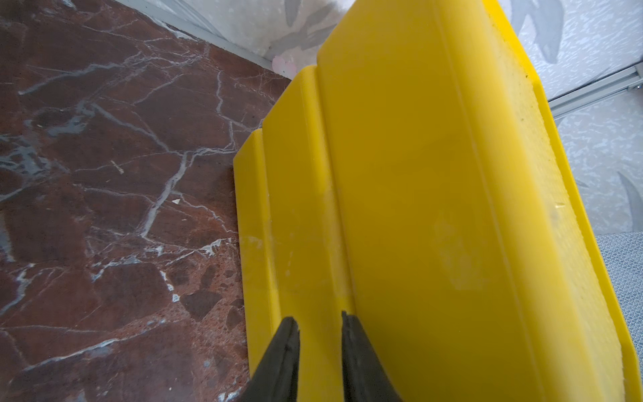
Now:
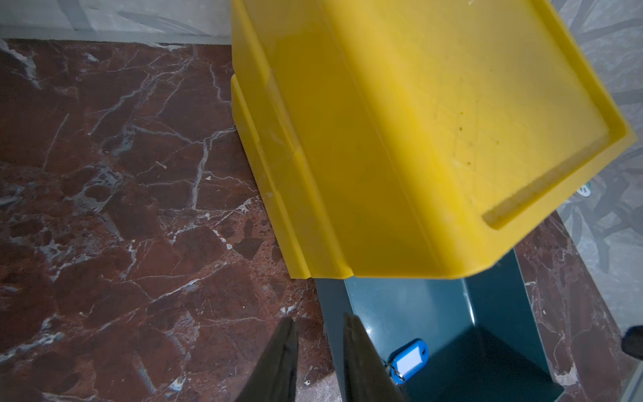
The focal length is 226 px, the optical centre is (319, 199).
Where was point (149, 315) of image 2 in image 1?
[12, 392]
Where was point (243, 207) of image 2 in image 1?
[209, 249]
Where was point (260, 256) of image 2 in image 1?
[211, 317]
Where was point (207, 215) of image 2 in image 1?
[159, 249]
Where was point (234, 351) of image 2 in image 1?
out of view
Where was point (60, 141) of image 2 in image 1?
out of view
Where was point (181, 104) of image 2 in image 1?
[169, 101]
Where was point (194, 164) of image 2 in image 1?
[162, 179]
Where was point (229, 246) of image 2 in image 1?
[176, 298]
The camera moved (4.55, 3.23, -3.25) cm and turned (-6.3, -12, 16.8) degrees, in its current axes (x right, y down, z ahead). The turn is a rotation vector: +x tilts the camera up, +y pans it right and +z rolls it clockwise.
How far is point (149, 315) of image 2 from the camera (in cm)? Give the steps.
In image 1: (12, 392)
Lens distortion: small, but non-square pixels can throw off triangulation
Depth ≈ 21.0 cm
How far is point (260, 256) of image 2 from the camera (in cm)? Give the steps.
In image 1: (211, 317)
Lens distortion: small, but non-square pixels can throw off triangulation
Depth ≈ 25.8 cm
